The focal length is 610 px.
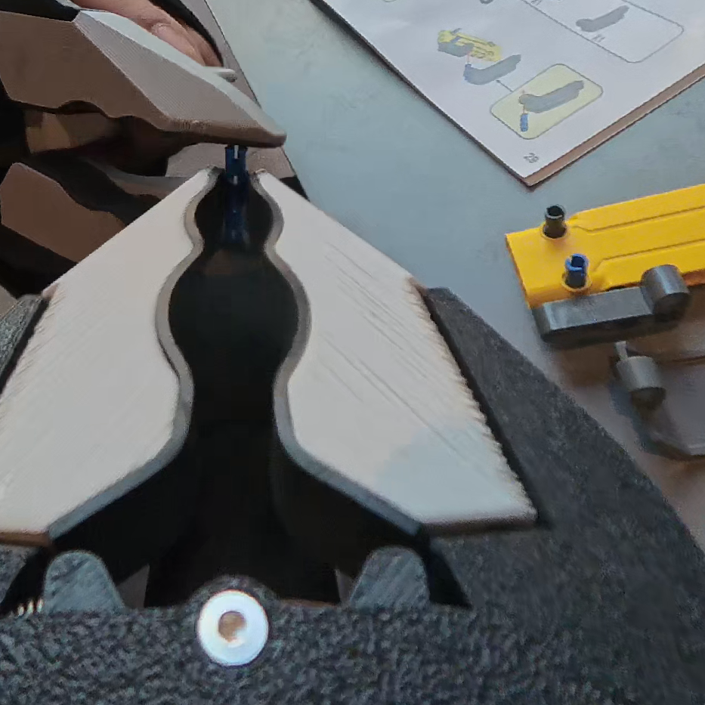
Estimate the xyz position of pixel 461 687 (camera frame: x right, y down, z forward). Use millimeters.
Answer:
(7, 25, 56)

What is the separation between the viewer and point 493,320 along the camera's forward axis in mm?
187

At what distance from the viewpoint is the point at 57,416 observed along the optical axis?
72 mm

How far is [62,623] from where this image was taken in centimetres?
5.3

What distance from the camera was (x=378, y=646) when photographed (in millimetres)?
57

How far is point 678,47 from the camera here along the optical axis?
0.199m

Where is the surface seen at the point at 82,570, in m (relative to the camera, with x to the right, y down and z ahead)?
(-0.027, 0.021, 0.060)

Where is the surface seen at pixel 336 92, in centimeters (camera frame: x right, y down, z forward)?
(-0.7, -11.4, 25.2)

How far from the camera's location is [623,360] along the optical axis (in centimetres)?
14.9

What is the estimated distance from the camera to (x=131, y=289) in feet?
0.301

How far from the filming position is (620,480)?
0.079m

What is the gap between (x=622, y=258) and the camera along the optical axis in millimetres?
166
